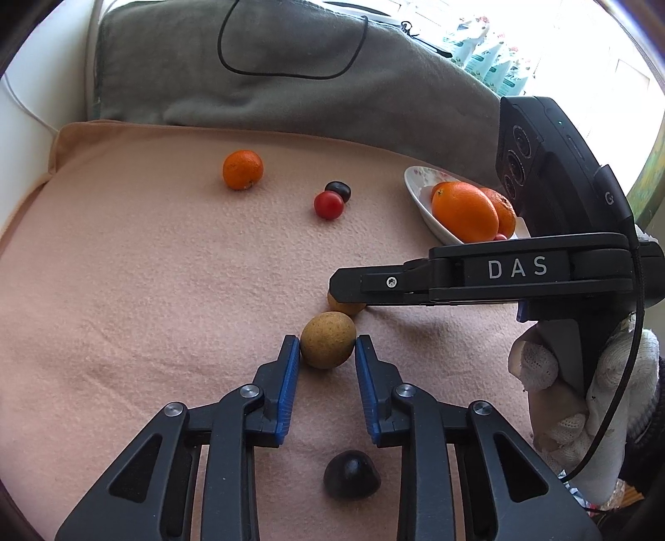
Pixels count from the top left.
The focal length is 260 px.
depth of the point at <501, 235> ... 0.23 m
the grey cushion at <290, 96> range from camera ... 0.24 m
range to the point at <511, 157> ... 0.11 m
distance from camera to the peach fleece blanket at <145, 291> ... 0.12 m
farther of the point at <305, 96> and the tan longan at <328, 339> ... the point at <305, 96>
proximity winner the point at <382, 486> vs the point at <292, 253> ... the point at <382, 486>
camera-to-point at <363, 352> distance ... 0.11 m
